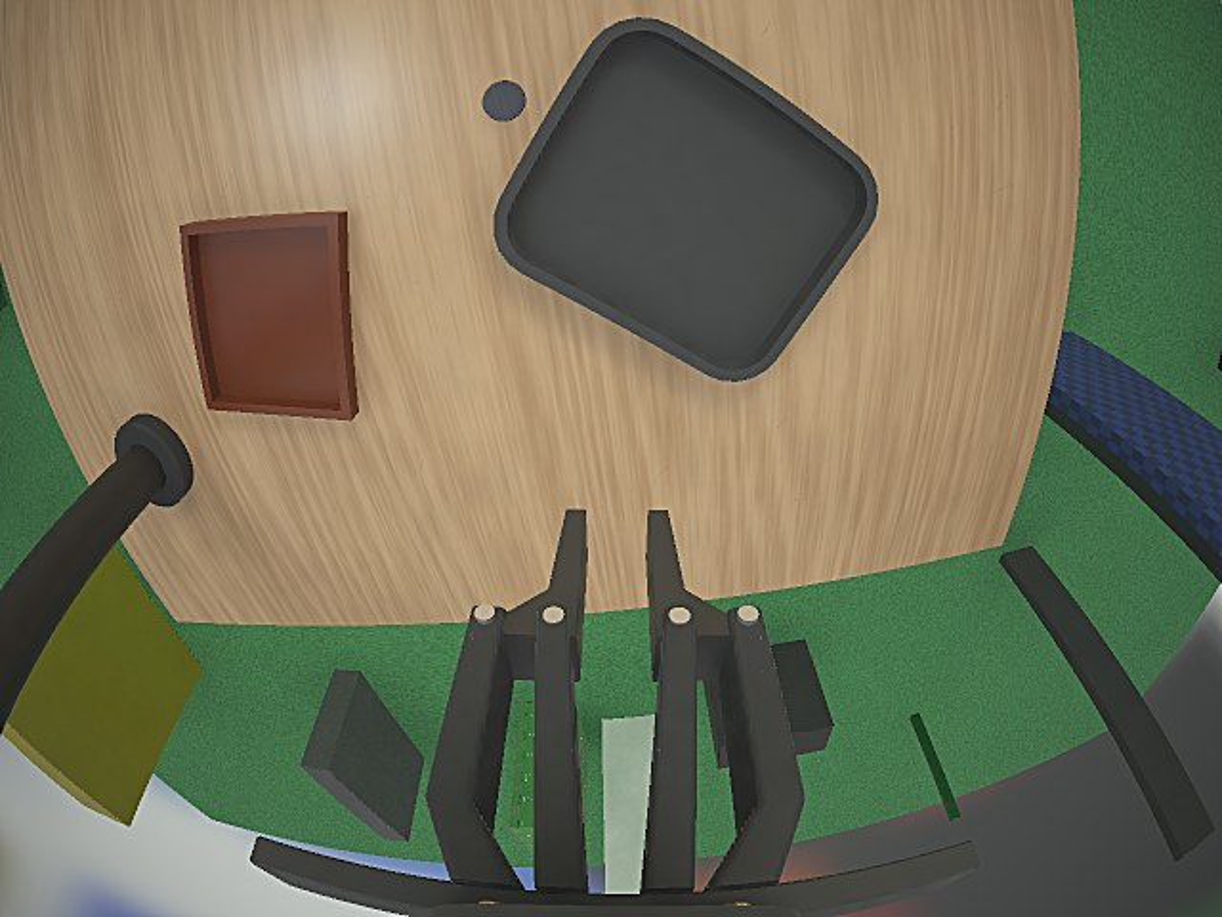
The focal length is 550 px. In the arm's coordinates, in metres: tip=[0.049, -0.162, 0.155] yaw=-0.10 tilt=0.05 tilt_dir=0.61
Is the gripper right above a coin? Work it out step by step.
Coin: at (505, 100)
Going straight down, the gripper lands at: (604, 312)
Gap right in the picture ≈ -0.057 m
Gap up in the picture ≈ 0.136 m
Picture right, in the arm's axes = (cos(yaw), sin(yaw)) = (cos(-0.10), sin(-0.10)) = (0.995, -0.100)
Picture up, in the arm's axes = (-sin(yaw), cos(yaw)) = (0.100, 0.995)
Move = gap right * picture right + gap up * picture up = -0.057 * (0.995, -0.100) + 0.136 * (0.100, 0.995) = (-0.043, 0.141) m
New position = tip + move = (0.049, -0.162) + (-0.043, 0.141) = (0.006, -0.021) m
Length of the move = sqrt((-0.043)^2 + 0.141^2) = 0.147 m
Lined up (within 0.02 m)? 0.147 >= 0.02, so no
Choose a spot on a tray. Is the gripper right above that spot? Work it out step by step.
Tray: at (684, 201)
Going straight down, the gripper lands at: (604, 312)
Gap right in the picture ≈ 0.048 m
Gap up in the picture ≈ 0.072 m
Picture right, in the arm's axes = (cos(yaw), sin(yaw)) = (cos(-0.10), sin(-0.10)) = (0.995, -0.100)
Picture up, in the arm's axes = (-sin(yaw), cos(yaw)) = (0.100, 0.995)
Move = gap right * picture right + gap up * picture up = 0.048 * (0.995, -0.100) + 0.072 * (0.100, 0.995) = (0.055, 0.067) m
New position = tip + move = (0.049, -0.162) + (0.055, 0.067) = (0.104, -0.095) m
Length of the move = sqrt(0.055^2 + 0.067^2) = 0.087 m
Lined up (within 0.02 m)? 0.087 >= 0.02, so no
